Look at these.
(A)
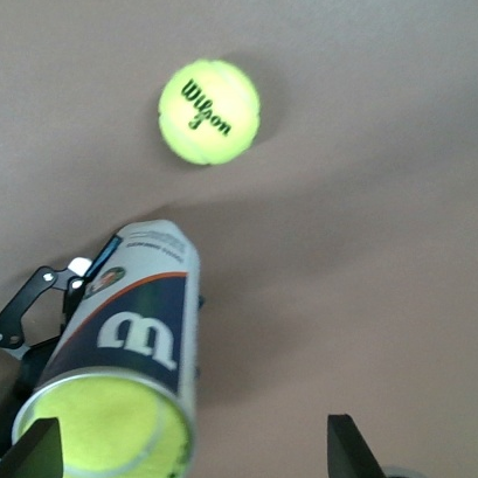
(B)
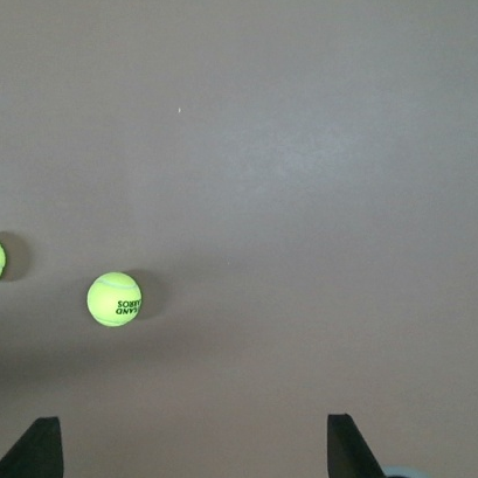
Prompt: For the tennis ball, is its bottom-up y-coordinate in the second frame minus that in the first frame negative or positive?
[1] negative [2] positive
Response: 1

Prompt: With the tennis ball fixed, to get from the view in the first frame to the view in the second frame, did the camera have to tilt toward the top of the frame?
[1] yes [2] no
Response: 1

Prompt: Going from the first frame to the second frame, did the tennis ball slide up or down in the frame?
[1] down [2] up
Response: 1

